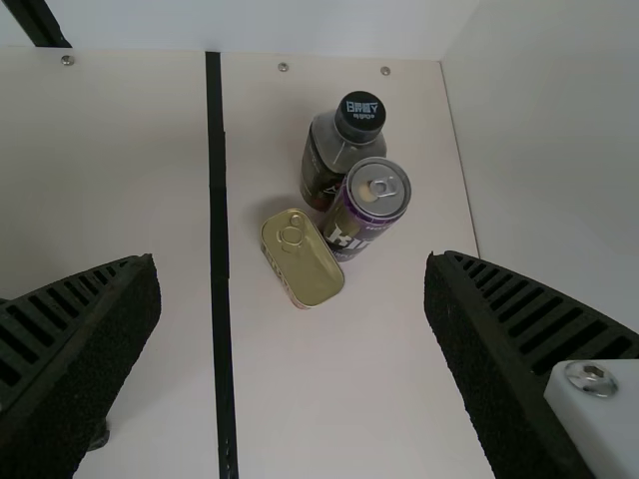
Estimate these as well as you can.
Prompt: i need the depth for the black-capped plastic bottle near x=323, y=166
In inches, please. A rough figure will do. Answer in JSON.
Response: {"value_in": 14}

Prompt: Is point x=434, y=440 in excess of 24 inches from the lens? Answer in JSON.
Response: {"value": false}

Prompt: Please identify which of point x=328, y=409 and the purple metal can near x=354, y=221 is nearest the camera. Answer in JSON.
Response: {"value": "purple metal can near x=354, y=221"}

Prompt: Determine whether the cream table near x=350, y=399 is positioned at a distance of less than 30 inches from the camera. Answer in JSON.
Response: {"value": true}

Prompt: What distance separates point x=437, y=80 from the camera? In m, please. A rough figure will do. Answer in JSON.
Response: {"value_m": 0.55}

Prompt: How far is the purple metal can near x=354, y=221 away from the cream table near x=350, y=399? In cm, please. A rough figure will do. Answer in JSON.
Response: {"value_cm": 20}

